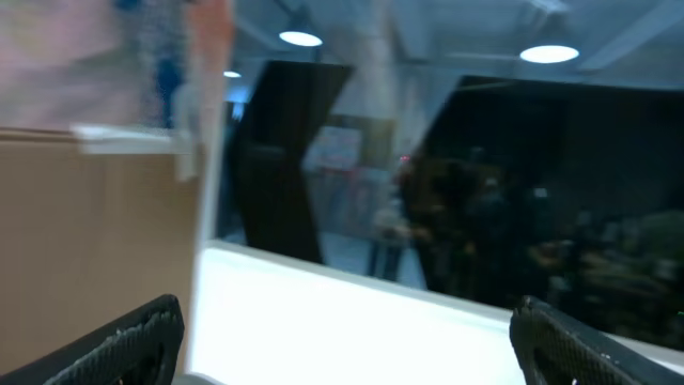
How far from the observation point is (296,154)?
0.78 meters

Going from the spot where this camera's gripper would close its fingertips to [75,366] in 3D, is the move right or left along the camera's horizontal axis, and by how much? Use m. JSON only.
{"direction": "left", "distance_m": 0.048}

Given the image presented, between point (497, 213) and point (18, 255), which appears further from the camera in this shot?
point (497, 213)

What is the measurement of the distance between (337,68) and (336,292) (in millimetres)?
472

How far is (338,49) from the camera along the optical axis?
0.74 metres

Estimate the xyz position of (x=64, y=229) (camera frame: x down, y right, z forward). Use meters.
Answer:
(0.054, -0.418, 0.513)

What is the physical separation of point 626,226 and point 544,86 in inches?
11.27

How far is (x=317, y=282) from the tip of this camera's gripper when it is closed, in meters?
0.66

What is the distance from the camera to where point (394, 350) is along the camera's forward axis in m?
0.69

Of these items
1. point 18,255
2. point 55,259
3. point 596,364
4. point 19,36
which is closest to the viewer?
point 596,364

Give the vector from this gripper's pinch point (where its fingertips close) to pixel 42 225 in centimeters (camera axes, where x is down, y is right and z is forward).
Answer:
(1.1, -42.4, 38.7)

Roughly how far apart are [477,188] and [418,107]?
19.8cm

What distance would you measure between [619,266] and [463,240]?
0.875 ft

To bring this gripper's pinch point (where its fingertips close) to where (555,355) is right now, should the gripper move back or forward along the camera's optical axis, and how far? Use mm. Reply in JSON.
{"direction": "back", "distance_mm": 19}

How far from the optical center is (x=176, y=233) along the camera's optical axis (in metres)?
0.73

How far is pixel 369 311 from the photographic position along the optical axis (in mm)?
699

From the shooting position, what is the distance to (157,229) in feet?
2.24

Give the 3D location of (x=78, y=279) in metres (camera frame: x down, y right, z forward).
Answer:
(0.137, -0.422, 0.544)

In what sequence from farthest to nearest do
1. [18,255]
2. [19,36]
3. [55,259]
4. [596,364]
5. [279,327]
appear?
[279,327] → [55,259] → [18,255] → [19,36] → [596,364]

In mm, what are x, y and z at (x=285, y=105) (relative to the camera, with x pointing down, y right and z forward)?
(-197, -132, 781)

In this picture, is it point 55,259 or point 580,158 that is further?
point 580,158

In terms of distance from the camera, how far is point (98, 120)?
1.763ft

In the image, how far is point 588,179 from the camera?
61.6 centimetres

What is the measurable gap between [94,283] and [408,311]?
55.6 cm

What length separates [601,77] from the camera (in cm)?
60.3

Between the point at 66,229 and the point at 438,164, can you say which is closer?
the point at 66,229

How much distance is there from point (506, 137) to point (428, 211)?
0.20 meters
